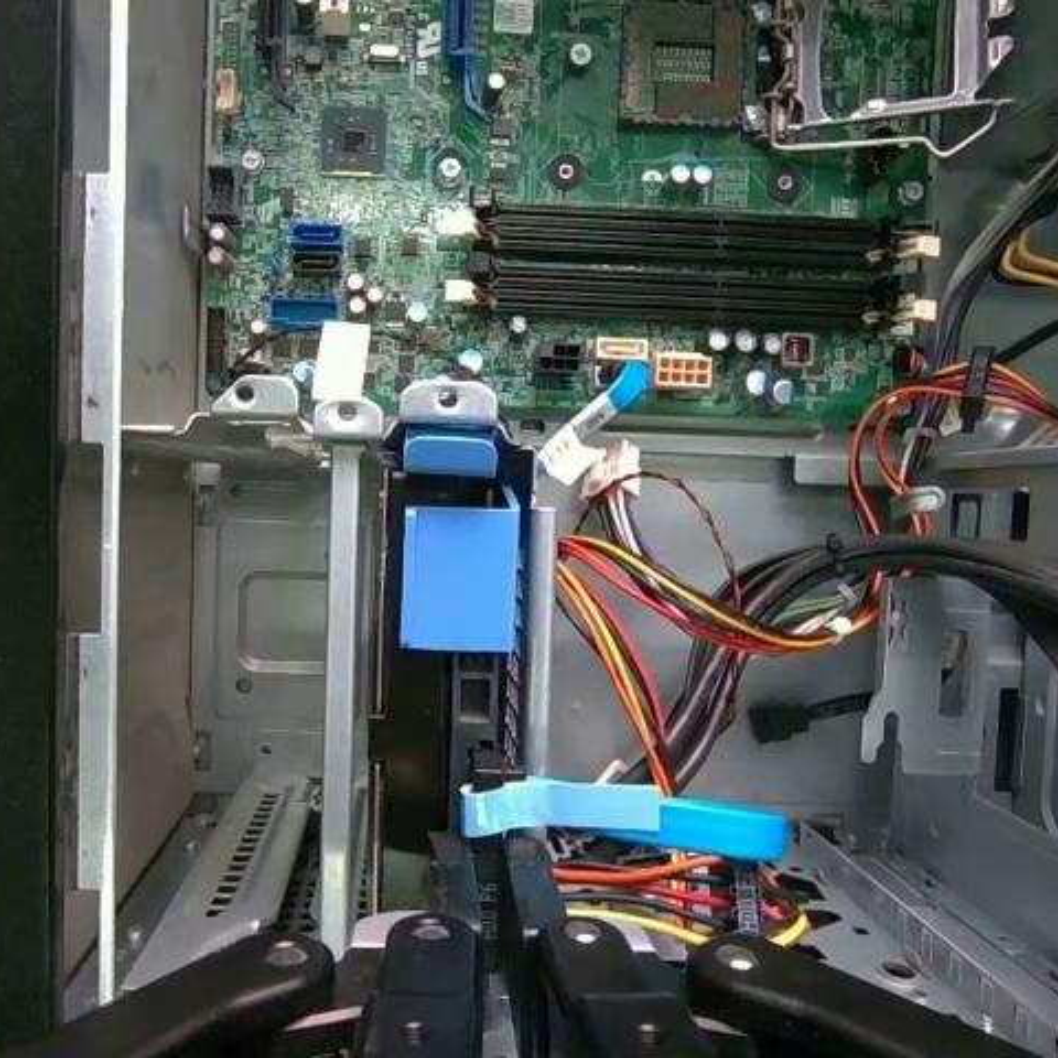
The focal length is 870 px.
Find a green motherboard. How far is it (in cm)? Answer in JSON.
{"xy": [369, 120], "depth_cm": 29.3}
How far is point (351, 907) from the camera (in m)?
0.17
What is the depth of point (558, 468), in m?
0.25
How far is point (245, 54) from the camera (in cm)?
29.1
